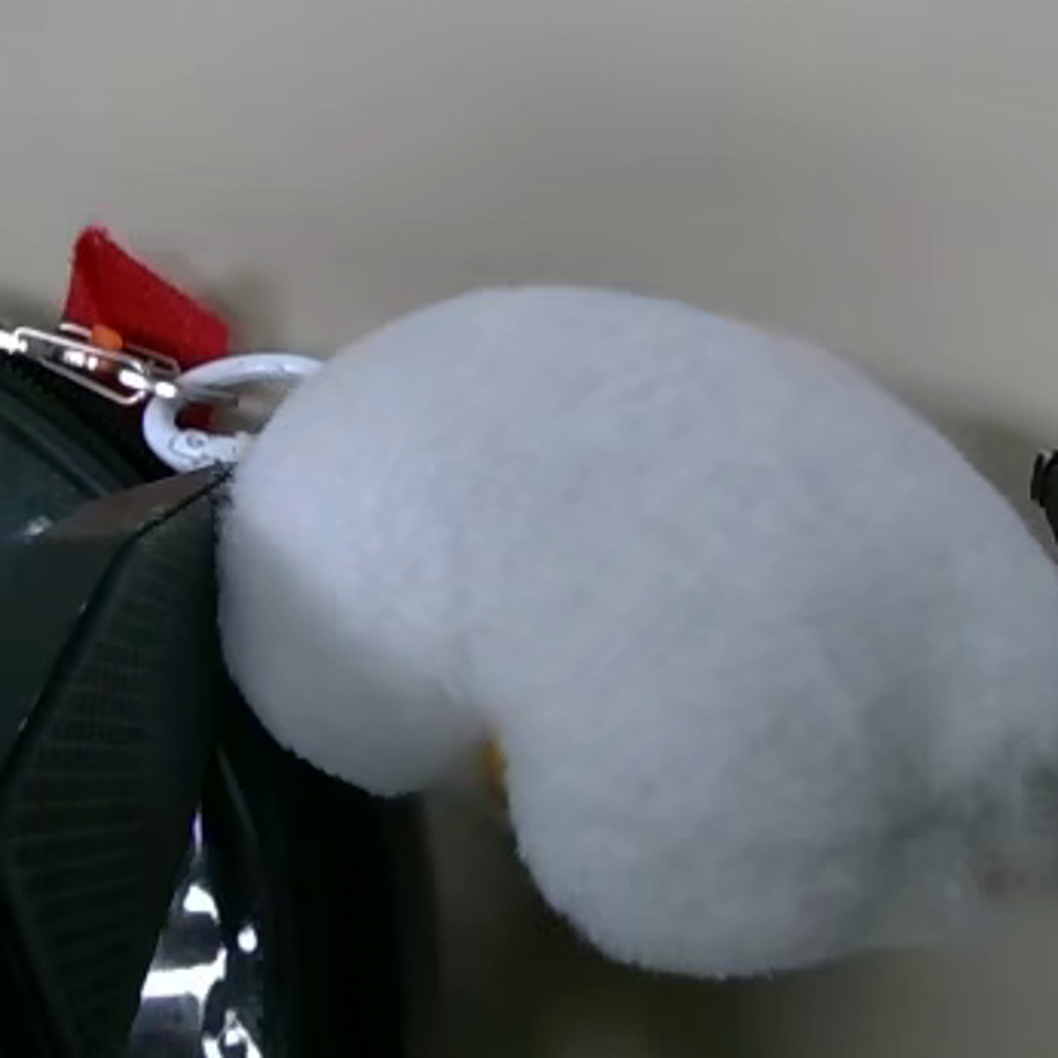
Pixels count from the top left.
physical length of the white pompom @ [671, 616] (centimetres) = 6.3
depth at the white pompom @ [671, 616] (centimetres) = 7.3
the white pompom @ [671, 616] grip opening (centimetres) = 4.0
